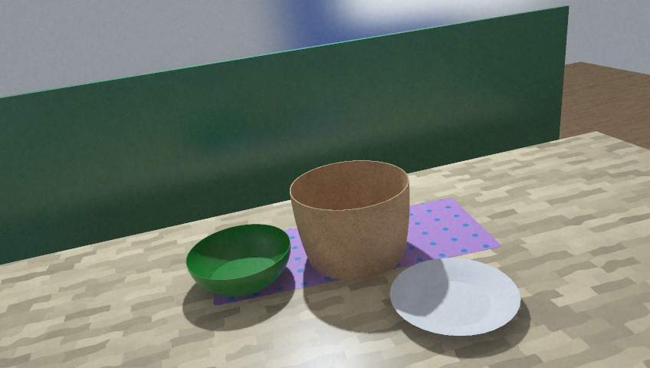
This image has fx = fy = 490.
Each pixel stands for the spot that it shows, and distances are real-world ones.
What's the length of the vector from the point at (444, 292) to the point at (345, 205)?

~13.1 in.

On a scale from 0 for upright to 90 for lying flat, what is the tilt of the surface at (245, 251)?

~45 deg.

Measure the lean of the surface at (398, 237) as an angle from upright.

~7 deg.

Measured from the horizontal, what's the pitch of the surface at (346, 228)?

~88 deg.

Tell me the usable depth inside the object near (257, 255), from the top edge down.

~2.4 in.

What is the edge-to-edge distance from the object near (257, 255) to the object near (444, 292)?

~8.3 in.

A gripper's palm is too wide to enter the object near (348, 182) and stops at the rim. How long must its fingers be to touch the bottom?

~6.4 in.

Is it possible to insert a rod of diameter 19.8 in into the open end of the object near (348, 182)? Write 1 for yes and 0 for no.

0

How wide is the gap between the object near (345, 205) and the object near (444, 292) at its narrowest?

~1.6 in.

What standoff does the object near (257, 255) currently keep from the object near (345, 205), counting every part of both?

~0.8 in.

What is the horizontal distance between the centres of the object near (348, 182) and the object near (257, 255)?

~9.5 in.

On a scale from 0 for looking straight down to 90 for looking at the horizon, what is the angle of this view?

~66 deg.

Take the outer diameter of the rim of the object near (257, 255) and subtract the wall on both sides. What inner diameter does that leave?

~8.2 in.

